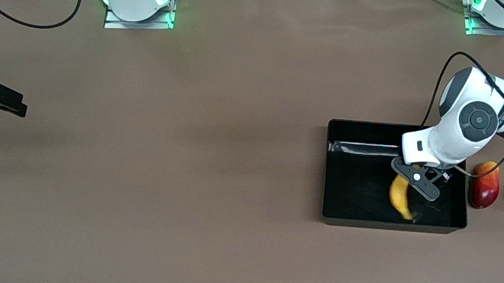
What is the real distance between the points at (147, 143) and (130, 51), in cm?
28.9
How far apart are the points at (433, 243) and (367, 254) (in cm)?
16.1
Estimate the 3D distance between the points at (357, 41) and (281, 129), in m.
0.335
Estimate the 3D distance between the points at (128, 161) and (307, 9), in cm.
64.5
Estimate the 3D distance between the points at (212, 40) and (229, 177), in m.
0.414
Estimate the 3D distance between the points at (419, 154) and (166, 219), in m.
0.617
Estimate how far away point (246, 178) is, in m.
1.119
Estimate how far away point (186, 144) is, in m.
1.147
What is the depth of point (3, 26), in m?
1.261
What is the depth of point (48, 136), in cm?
115.0
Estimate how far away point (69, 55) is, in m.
1.232
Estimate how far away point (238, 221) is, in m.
1.081
